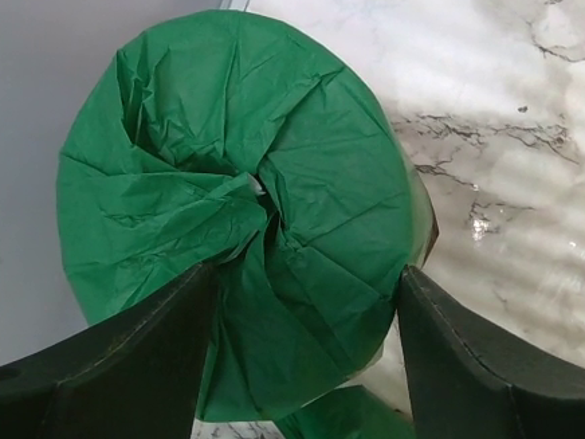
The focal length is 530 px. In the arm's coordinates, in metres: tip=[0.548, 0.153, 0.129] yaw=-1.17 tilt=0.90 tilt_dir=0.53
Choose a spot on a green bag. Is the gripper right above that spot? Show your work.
Green bag: at (226, 144)
Spot straight below the gripper: (304, 278)
Gap right in the picture ≈ -0.019 m
Gap up in the picture ≈ 0.037 m
Picture right, in the arm's axes = (cos(yaw), sin(yaw)) = (cos(-1.17), sin(-1.17)) = (0.390, -0.921)
Picture up, in the arm's axes = (-sin(yaw), cos(yaw)) = (0.921, 0.390)
Move = gap right · picture right + gap up · picture up = -0.019 · (0.390, -0.921) + 0.037 · (0.921, 0.390) = (0.027, 0.032) m
Target = tip + move = (0.548, 0.153) + (0.027, 0.032) = (0.575, 0.185) m
Distance to move = √(0.027² + 0.032²) = 0.042 m
Lined up (within 0.02 m)? 0.042 ≥ 0.02, so no
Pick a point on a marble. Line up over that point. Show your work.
Marble: at (548, 36)
Spot straight below the gripper: (304, 278)
Gap right in the picture ≈ 0.090 m
Gap up in the picture ≈ 0.098 m
Picture right, in the arm's axes = (cos(yaw), sin(yaw)) = (cos(-1.17), sin(-1.17)) = (0.390, -0.921)
Picture up, in the arm's axes = (-sin(yaw), cos(yaw)) = (0.921, 0.390)
Move = gap right · picture right + gap up · picture up = 0.090 · (0.390, -0.921) + 0.098 · (0.921, 0.390) = (0.125, -0.045) m
Target = tip + move = (0.548, 0.153) + (0.125, -0.045) = (0.673, 0.108) m
Distance to move = √(0.125² + (-0.045)²) = 0.133 m
Lined up before the move (within 0.02 m)? 0.133 ≥ 0.02, so no
